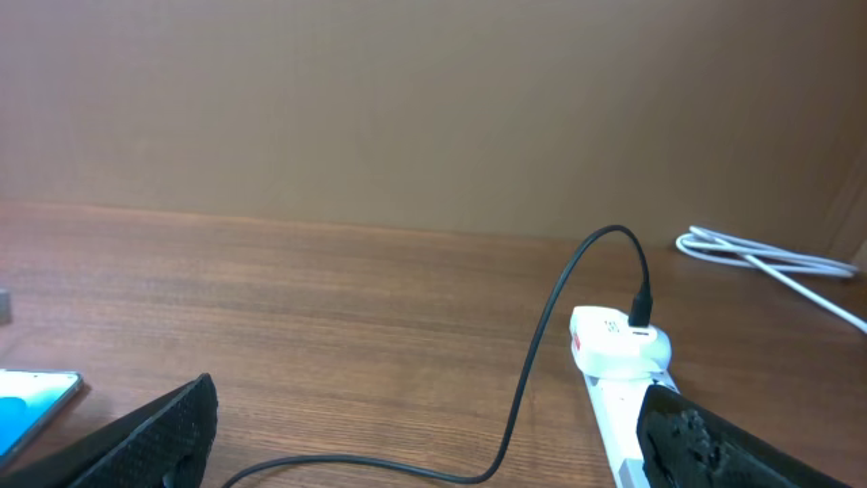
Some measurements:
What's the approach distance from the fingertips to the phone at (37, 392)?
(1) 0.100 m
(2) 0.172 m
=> (2)
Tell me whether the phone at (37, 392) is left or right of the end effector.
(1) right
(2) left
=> (2)
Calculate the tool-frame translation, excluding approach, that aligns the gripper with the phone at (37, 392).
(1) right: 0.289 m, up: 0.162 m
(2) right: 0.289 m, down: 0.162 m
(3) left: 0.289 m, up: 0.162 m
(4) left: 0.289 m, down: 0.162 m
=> (4)
